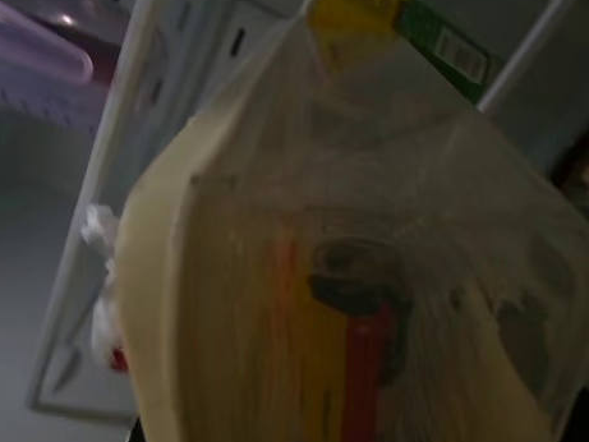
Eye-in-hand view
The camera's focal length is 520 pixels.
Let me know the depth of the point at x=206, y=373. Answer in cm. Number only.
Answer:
6.2
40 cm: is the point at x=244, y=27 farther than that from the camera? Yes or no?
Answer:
Yes.
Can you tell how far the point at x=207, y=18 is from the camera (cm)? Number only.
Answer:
53.5
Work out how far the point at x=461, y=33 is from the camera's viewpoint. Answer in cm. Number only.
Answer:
29.0
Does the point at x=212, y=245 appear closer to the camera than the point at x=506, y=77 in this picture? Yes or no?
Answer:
Yes.
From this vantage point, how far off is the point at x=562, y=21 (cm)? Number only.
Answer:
26.2
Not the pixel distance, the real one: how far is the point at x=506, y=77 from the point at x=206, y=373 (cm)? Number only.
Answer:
27.0
